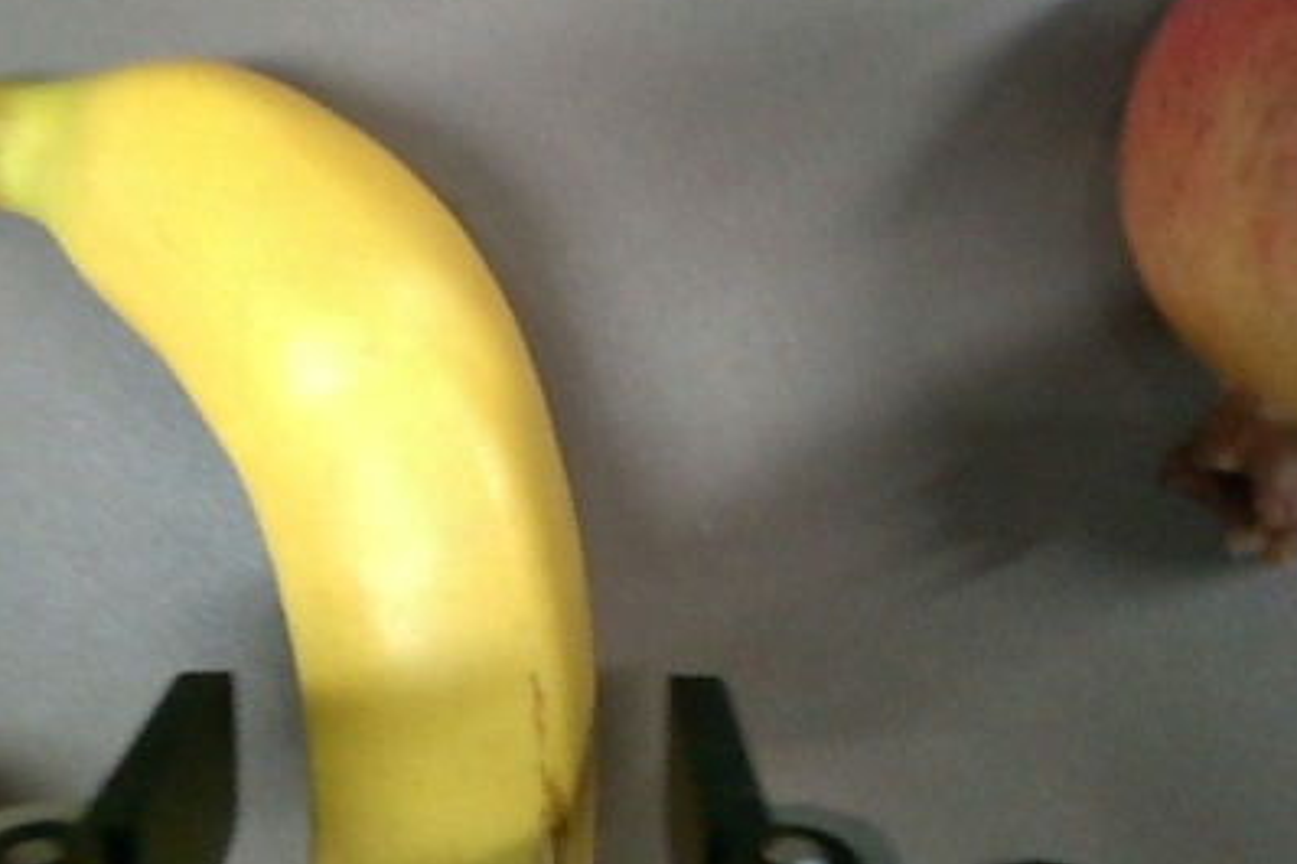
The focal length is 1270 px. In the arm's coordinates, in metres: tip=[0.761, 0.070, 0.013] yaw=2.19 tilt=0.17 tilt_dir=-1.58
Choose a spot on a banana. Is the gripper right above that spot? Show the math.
Banana: pixel (353, 425)
Where the gripper would land: (446, 781)
Error right in the picture: about -0.003 m
Error up in the picture: about 0.049 m
Picture right, in the arm's axes = (cos(yaw), sin(yaw)) = (cos(2.19), sin(2.19)) = (-0.580, 0.814)
Picture up, in the arm's axes = (-sin(yaw), cos(yaw)) = (-0.814, -0.580)
Move = error right * picture right + error up * picture up = -0.003 * (-0.580, 0.814) + 0.049 * (-0.814, -0.580) = (-0.038, -0.031) m
Target = tip + move = (0.761, 0.070) + (-0.038, -0.031) = (0.723, 0.039) m
Distance to move = sqrt((-0.038)^2 + (-0.031)^2) = 0.049 m
Lined up (within 0.02 m)? 0.049 >= 0.02, so no
